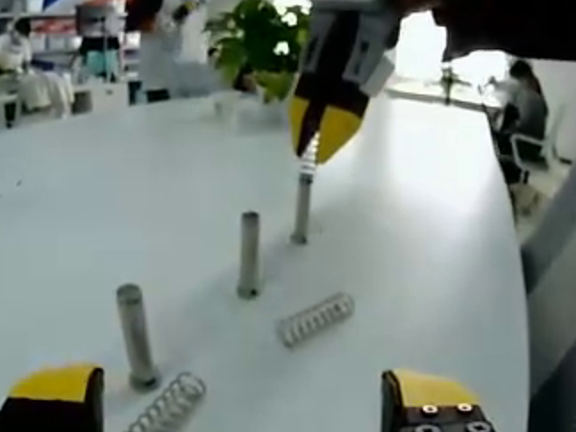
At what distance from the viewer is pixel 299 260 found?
12.00 inches

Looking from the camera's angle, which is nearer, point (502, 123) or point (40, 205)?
point (40, 205)

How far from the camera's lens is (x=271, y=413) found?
0.164 m

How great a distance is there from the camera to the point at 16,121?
217.3 centimetres

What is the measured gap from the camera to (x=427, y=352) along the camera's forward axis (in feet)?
0.679

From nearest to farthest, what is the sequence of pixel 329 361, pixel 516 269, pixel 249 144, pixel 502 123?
pixel 329 361 → pixel 516 269 → pixel 249 144 → pixel 502 123

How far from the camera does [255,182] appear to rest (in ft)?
1.593

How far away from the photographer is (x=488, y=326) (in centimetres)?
22.8

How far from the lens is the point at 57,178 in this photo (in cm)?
46.8

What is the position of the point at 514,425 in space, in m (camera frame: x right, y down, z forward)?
(0.121, 0.110, 0.149)

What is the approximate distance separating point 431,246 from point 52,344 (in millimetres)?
319

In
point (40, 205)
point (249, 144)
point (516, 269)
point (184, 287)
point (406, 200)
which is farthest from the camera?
point (249, 144)

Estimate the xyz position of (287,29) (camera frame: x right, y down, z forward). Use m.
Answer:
(0.005, -0.444, 0.823)

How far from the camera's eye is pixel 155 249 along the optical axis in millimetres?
303

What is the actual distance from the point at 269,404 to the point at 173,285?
0.123m

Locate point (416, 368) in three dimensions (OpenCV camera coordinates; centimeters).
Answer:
(7.5, 8.7, 19.5)

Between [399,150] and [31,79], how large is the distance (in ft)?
8.913

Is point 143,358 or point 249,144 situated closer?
point 143,358

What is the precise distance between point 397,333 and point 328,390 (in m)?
0.067

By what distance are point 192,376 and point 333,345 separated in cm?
8.3

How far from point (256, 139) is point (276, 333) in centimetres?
57.2

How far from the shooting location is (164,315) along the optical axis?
226 mm

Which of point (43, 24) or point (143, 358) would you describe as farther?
point (43, 24)
